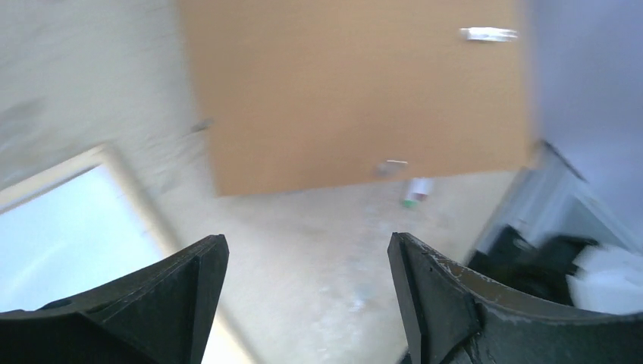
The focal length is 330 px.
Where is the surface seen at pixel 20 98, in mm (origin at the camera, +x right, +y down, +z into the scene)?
(-345, -98, 364)

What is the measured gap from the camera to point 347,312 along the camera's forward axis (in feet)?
1.318

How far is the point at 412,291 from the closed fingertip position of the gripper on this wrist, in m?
0.049

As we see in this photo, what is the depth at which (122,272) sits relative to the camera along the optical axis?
1.124 ft

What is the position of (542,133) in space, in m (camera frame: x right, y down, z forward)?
(0.386, -0.092, 0.577)

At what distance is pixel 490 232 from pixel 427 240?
115 millimetres

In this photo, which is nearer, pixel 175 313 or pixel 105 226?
pixel 175 313

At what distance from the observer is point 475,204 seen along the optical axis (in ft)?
1.660

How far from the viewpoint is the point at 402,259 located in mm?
137

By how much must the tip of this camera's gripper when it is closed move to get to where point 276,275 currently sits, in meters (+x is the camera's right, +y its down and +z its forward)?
(-0.052, 0.083, 0.242)

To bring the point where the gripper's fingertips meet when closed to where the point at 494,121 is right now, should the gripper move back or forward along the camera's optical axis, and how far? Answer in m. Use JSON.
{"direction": "forward", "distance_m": 0.069}

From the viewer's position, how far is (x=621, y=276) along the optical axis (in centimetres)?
29.6

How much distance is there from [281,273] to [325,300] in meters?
0.064

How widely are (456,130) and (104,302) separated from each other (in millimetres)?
218

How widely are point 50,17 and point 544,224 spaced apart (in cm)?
76.0

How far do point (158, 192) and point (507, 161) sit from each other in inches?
14.06

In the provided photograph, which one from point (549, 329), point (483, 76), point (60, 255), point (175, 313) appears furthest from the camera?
point (60, 255)

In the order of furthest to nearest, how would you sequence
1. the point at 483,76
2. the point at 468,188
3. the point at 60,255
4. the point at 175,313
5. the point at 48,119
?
the point at 468,188 → the point at 48,119 → the point at 60,255 → the point at 483,76 → the point at 175,313

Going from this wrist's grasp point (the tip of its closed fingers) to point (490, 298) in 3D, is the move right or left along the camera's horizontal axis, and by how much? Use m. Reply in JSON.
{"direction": "right", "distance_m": 0.047}

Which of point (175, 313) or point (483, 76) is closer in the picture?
point (175, 313)

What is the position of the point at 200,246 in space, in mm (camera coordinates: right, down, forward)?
(-47, 23, 123)

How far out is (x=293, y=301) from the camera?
15.24 inches

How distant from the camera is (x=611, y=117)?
0.484 m

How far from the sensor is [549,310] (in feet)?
0.220

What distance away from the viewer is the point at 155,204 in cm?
37.3

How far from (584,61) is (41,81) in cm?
70.5

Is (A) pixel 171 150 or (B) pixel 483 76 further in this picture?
(A) pixel 171 150
